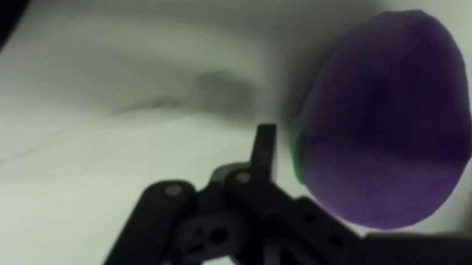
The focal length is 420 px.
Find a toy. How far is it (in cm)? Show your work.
Location: (384, 184)
Edge pixels: (315, 83), (470, 158)
Span in pixels = sqrt((470 - 315)^2 + (158 - 83)^2) = 172 px
Actual span: about 5.7 cm
Depth = focal length * actual span / span in pixels = 420 * 5.7 / 172 = 13.9 cm
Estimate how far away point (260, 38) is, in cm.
16.2
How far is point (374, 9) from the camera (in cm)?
17.9
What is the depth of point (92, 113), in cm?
14.7
